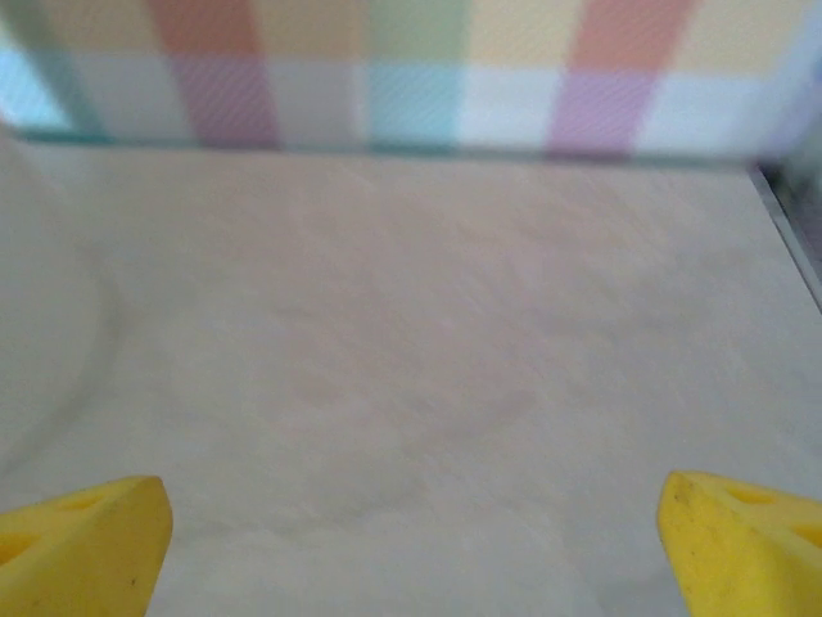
Prompt: From fingertips to the pale curve at 39,296, what's the distance (millimeters)?
Response: Approx. 323mm.

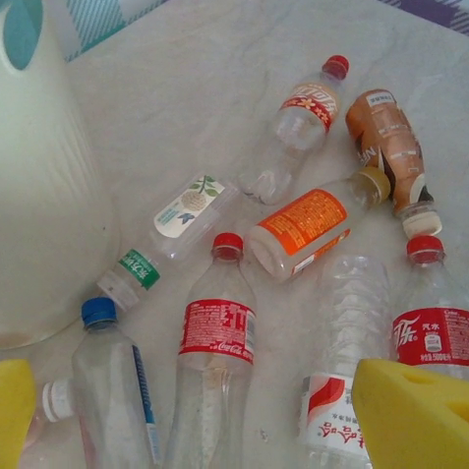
Prompt: From fingertips to the blue-capped bottle at 112,385, what's the distance (millimeters)?
Response: Approx. 239mm.

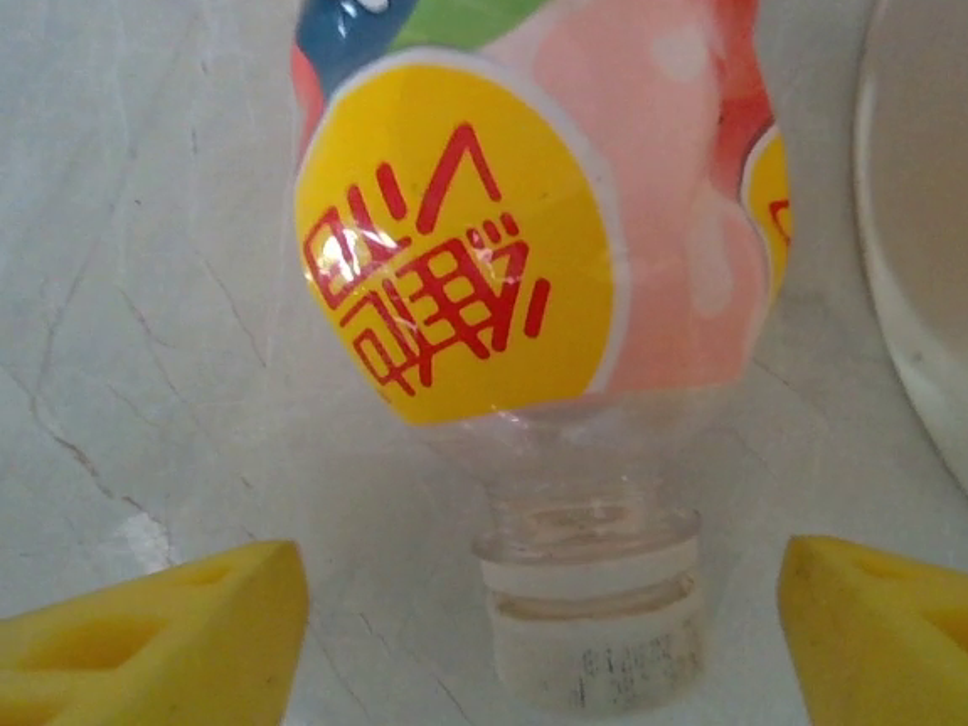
Prompt: From fingertips to the pink-labelled bottle at 539,204, what's the distance (millimeters)?
Response: Approx. 54mm.

